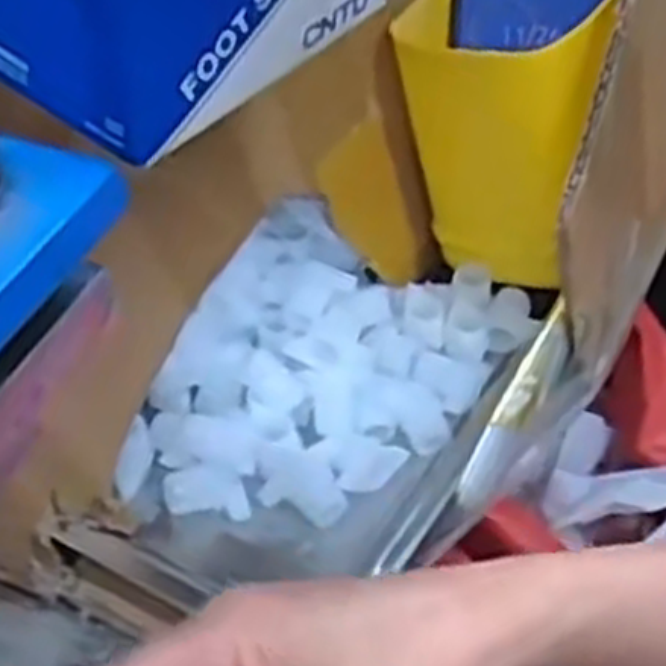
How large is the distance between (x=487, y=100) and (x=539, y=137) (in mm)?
29

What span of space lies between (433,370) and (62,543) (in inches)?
7.05

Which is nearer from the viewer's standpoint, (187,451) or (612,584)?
(612,584)

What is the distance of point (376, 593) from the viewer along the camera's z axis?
0.339 m

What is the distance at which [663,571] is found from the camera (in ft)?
1.153

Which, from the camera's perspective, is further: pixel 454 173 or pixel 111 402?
pixel 454 173

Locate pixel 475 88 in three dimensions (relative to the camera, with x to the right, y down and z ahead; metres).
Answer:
(0.063, -0.108, 0.518)

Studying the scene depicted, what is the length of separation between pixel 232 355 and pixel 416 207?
0.406 ft

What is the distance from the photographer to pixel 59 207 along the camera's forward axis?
0.302 metres

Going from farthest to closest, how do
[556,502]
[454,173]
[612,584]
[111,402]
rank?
1. [556,502]
2. [454,173]
3. [111,402]
4. [612,584]

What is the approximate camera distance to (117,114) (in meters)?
0.332

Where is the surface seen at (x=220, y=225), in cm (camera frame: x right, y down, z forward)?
(-4.6, -4.5, 49.6)

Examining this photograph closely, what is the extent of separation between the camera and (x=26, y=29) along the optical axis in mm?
335

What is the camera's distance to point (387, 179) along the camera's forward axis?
0.564 meters

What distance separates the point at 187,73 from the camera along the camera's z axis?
1.100 feet

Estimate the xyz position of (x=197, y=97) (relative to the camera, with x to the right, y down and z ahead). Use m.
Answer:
(-0.039, -0.068, 0.344)

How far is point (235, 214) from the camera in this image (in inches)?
19.74

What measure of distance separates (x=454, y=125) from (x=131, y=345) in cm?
17.6

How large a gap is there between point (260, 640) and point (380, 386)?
21.1 cm

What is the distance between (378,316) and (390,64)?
0.384 feet

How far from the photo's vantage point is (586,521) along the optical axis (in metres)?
0.994

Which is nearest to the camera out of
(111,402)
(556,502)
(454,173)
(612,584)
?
(612,584)
